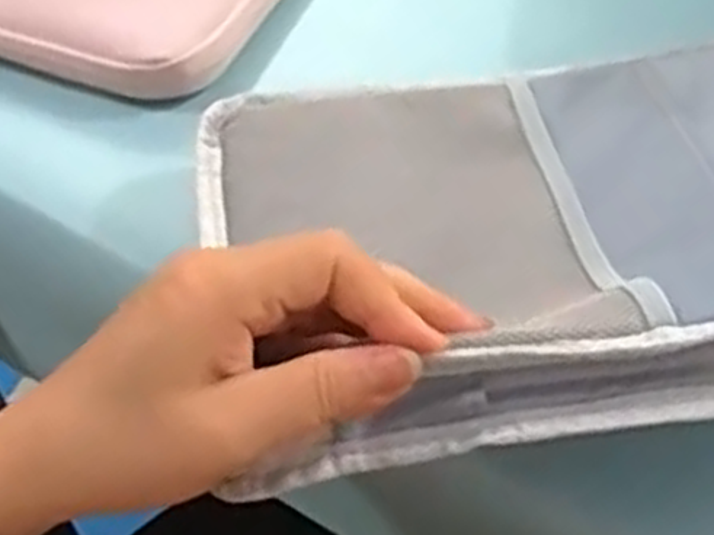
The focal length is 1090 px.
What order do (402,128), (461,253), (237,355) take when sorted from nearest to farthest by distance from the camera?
(237,355), (461,253), (402,128)

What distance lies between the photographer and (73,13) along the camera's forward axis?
1.711 ft

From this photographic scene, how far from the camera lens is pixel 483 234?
43.4 centimetres

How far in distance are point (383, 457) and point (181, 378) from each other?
0.070 metres

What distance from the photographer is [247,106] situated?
0.482 m

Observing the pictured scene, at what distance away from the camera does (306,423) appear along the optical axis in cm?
32.2

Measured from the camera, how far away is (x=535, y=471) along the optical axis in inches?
16.66

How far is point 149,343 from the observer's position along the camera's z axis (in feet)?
1.036

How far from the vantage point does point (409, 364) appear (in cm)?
32.4

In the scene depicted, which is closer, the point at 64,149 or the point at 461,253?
the point at 461,253

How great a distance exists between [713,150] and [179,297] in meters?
0.241

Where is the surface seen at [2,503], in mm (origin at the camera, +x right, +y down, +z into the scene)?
(-102, 68, 322)

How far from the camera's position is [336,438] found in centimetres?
34.1

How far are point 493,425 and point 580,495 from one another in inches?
3.78

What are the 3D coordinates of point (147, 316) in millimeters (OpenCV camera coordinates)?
(-60, 14, 319)

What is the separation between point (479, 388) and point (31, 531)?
5.56 inches

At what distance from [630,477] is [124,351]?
20.3 centimetres

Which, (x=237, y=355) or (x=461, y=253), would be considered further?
(x=461, y=253)

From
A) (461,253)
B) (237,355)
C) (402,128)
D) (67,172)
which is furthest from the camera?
(67,172)

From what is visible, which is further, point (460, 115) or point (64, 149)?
point (64, 149)

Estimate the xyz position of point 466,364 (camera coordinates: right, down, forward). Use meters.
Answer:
(0.034, 0.030, 0.334)

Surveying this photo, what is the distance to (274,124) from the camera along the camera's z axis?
474 millimetres

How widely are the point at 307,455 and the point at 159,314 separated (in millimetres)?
66
